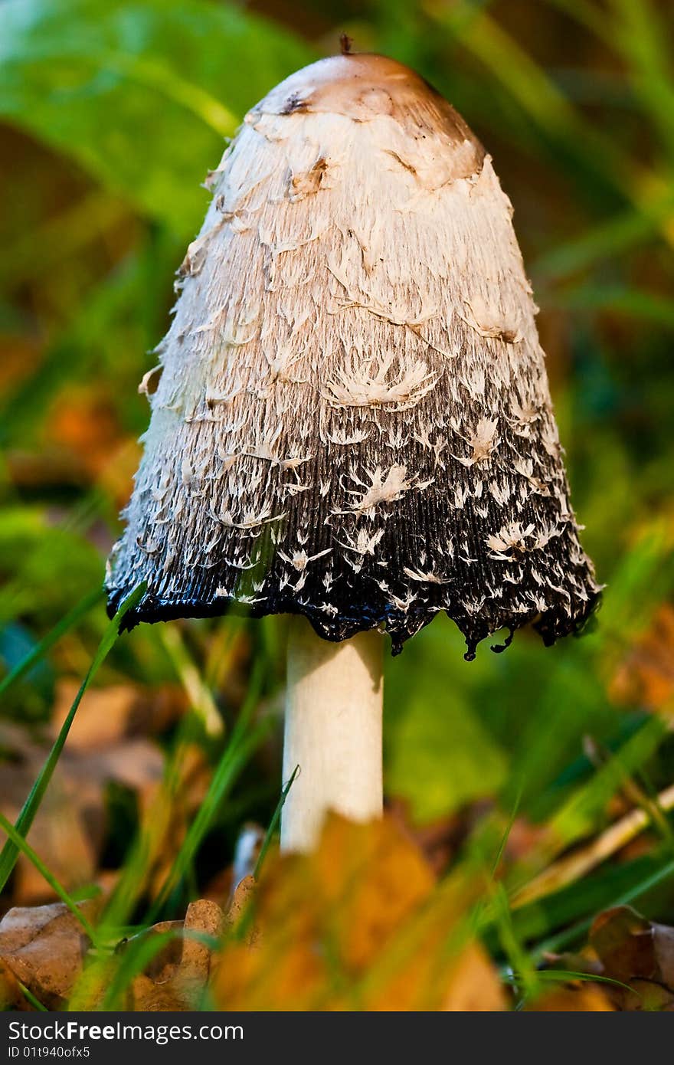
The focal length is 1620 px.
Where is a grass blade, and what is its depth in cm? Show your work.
Pixel: (273, 824)
Opposite edges: (254, 878), (296, 766)
Apparent size = √((296 - 254)² + (878 - 766)²) = 120 px
Actual size ≈ 1.6 cm
Depth = focal length × actual size / apparent size = 1620 × 1.6 / 120 = 21.6 cm
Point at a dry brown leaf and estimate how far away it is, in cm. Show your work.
Pixel: (356, 932)
Opposite edges: (224, 947), (466, 928)
Apparent size = √((466 - 224)² + (947 - 928)²) = 243 px
Actual size ≈ 2.9 cm
Depth = focal length × actual size / apparent size = 1620 × 2.9 / 243 = 19.3 cm
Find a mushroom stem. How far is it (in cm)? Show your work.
Pixel: (330, 733)
Opposite edges: (311, 848), (337, 643)
Apparent size = √((337 - 311)² + (848 - 643)²) = 207 px
Actual size ≈ 3.2 cm
Depth = focal length × actual size / apparent size = 1620 × 3.2 / 207 = 25.0 cm
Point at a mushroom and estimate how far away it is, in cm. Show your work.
Pixel: (352, 411)
Opposite edges: (347, 811), (358, 54)
Apparent size = √((358 - 347)² + (811 - 54)²) = 757 px
Actual size ≈ 10.8 cm
Depth = focal length × actual size / apparent size = 1620 × 10.8 / 757 = 23.1 cm
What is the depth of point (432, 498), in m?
0.23
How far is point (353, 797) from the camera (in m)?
0.26
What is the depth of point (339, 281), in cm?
23.0
